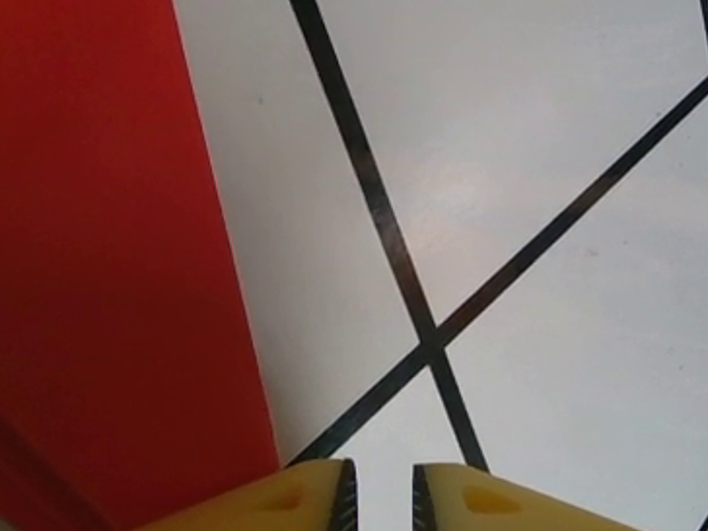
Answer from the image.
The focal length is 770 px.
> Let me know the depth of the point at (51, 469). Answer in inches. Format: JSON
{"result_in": 3.2}
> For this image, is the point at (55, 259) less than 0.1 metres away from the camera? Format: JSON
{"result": true}
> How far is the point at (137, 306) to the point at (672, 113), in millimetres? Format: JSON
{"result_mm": 119}
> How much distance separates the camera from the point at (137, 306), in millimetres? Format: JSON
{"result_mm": 84}
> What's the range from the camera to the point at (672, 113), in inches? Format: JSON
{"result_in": 6.1}
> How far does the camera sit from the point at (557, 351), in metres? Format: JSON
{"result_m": 0.140}
